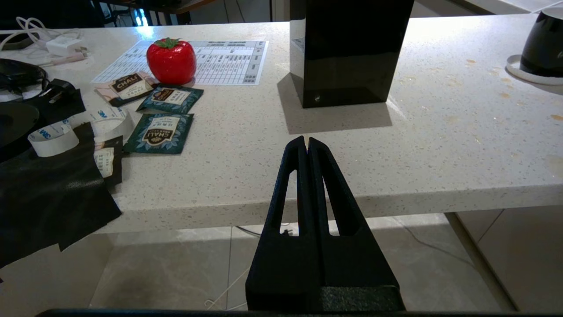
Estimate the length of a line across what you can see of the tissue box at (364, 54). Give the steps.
True size ≈ 13.2 cm
Opposite edges: (304, 54), (399, 54)
Size in the image = 399 - 304 = 95 px
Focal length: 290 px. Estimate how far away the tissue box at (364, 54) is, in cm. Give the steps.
Distance = focal length · true size / size in the image = 290 · 13.2 / 95 = 40.3 cm
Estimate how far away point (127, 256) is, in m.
1.198
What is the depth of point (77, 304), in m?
1.001
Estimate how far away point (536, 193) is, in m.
0.322
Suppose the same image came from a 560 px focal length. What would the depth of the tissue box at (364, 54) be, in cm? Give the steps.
Distance = focal length · true size / size in the image = 560 · 13.2 / 95 = 77.8 cm
